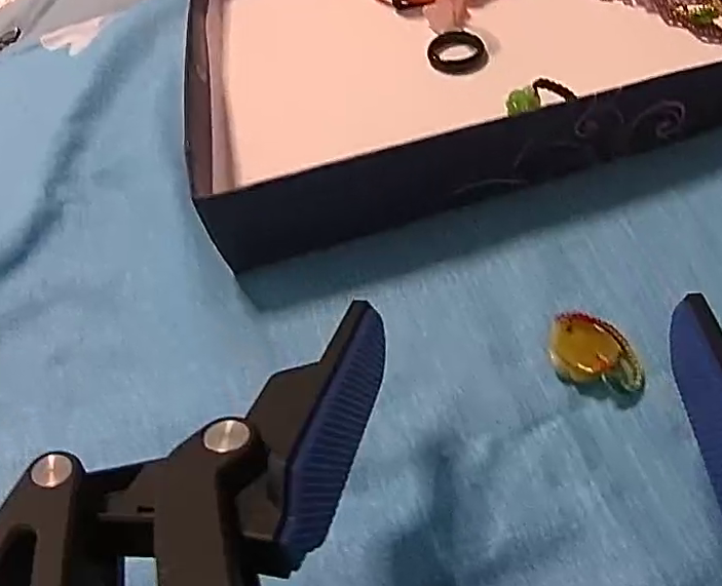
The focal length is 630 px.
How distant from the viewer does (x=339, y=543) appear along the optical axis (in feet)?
0.454

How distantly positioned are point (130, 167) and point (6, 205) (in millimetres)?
57

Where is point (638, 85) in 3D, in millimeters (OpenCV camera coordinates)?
(79, -58, 161)

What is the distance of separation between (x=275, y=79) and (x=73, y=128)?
0.089 meters

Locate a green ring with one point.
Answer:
[532, 100]

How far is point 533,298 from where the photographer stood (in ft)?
0.545

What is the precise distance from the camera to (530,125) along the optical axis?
0.166m

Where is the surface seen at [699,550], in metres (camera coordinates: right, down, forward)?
(0.069, 0.062, 0.119)

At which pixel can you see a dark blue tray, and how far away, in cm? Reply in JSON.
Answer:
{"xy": [571, 146], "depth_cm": 17.6}

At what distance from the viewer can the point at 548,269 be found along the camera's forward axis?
6.70 inches

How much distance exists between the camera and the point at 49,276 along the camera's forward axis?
0.657 feet

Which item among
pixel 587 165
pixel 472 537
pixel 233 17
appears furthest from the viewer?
pixel 233 17

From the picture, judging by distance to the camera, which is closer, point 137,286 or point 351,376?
point 351,376

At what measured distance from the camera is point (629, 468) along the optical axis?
0.440 ft

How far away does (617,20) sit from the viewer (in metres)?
0.229

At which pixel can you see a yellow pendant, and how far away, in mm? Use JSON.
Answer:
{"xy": [594, 353], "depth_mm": 145}

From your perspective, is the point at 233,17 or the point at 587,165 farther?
the point at 233,17

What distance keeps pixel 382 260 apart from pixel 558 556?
0.095 meters

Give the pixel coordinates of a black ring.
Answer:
[458,50]

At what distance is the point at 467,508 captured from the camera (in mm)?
138

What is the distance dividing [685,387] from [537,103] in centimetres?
12.1
